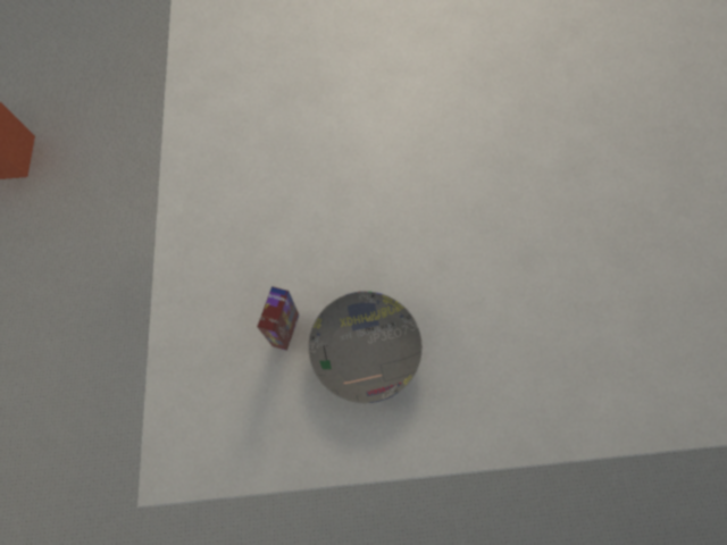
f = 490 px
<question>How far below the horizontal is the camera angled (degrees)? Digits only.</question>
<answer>68</answer>
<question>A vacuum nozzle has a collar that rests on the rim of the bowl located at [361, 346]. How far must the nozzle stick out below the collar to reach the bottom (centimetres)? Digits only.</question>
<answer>2.6</answer>
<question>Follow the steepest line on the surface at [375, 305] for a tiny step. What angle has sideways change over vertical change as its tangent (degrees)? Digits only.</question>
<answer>46</answer>
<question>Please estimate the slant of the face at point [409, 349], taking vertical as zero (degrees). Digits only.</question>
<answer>48</answer>
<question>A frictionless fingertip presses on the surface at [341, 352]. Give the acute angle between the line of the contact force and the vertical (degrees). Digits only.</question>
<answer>0</answer>
